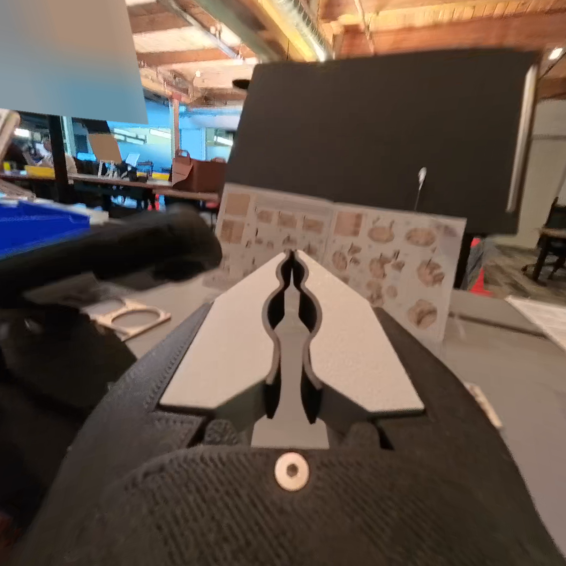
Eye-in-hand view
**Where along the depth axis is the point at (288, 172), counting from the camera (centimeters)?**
47.5 cm.

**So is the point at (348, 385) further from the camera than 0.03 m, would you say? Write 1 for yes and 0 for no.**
1

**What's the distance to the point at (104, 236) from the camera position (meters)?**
0.124 m.

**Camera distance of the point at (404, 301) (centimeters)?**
38.4 cm.

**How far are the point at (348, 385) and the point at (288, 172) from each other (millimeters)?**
458 mm.

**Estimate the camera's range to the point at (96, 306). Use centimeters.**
38.6 cm.

